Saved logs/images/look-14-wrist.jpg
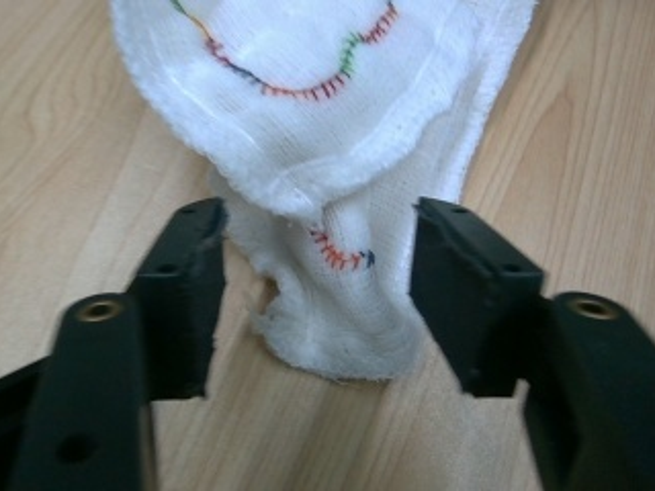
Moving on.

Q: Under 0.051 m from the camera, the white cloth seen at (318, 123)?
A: Nope.
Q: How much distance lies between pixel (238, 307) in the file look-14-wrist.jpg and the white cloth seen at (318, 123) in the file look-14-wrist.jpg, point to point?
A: About 0.054 m.
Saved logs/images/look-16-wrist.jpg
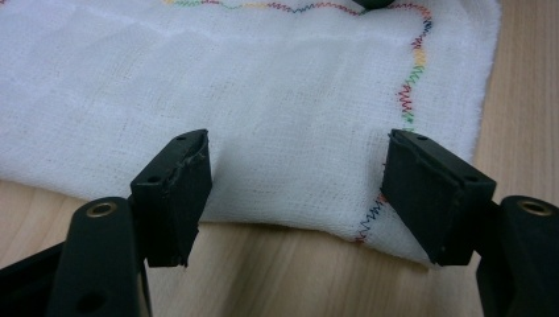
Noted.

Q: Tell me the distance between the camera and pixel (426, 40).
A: About 0.126 m.
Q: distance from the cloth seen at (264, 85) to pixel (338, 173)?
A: About 0.053 m.
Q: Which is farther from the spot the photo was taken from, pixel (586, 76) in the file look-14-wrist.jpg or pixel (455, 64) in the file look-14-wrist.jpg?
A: Pixel (586, 76) in the file look-14-wrist.jpg.
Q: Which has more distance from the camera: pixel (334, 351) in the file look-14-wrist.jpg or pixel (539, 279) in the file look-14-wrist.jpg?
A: Pixel (334, 351) in the file look-14-wrist.jpg.
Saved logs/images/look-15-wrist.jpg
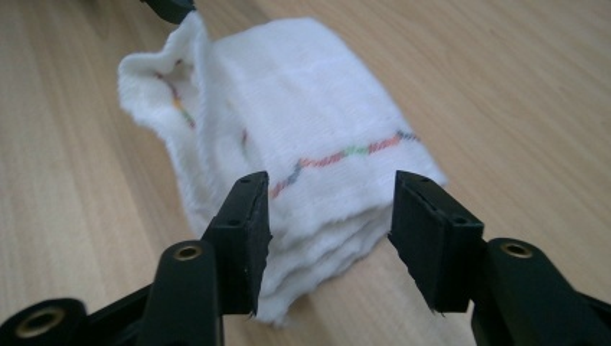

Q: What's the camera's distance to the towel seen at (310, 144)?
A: About 0.158 m.
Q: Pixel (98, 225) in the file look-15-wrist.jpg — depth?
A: About 0.151 m.
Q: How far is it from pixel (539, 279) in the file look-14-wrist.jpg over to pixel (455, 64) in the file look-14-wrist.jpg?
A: About 0.090 m.
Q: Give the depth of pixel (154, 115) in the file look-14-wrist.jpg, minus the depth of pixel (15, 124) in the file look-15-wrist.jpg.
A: -0.028 m.
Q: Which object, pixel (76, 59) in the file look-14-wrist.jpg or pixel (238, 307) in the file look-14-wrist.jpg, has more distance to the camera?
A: Pixel (76, 59) in the file look-14-wrist.jpg.
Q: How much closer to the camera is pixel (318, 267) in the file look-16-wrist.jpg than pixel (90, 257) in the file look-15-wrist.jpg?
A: 0.044 m.
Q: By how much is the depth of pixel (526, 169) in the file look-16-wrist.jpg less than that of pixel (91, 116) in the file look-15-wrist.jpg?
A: 0.072 m.
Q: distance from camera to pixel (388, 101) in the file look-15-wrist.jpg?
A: About 0.181 m.
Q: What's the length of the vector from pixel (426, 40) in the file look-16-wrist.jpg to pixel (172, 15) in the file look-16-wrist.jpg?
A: About 0.128 m.
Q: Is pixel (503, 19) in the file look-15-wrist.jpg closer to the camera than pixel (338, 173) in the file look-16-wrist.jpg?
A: Nope.
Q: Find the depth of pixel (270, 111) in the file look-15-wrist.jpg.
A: About 0.165 m.
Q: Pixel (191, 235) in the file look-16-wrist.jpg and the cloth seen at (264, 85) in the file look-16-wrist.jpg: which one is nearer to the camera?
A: Pixel (191, 235) in the file look-16-wrist.jpg.
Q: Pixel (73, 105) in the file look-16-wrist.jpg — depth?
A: About 0.129 m.
